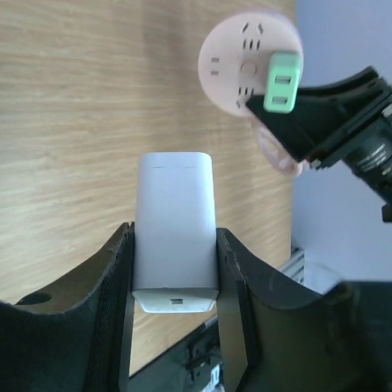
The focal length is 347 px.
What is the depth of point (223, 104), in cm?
35.1
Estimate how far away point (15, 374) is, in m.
0.045
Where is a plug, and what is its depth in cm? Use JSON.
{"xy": [282, 82], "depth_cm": 28.6}
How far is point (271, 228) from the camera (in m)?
0.674
